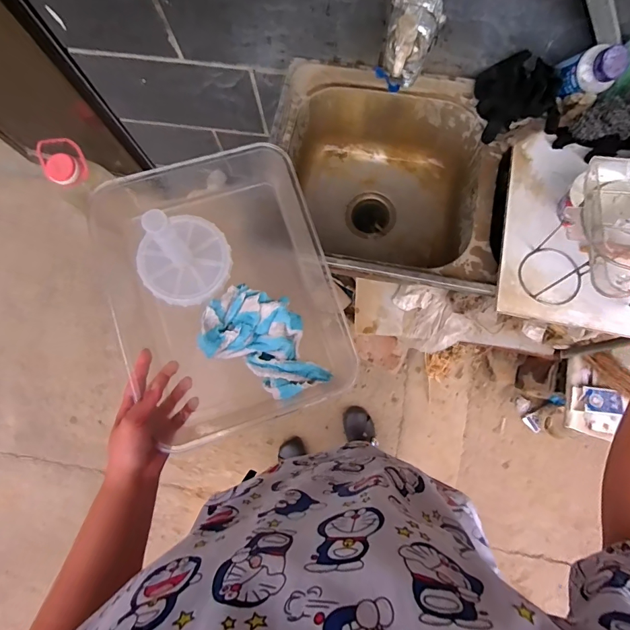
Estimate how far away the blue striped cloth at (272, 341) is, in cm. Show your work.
Endpoints: (207, 304), (331, 379)
Physical size ≈ 18.9 cm
Apparent size = √((331 - 207)² + (379 - 304)²) = 145 px
Focal length ≈ 390 px
Depth = focal length × physical size / apparent size = 390 × 18.9 / 145 = 50.8 cm
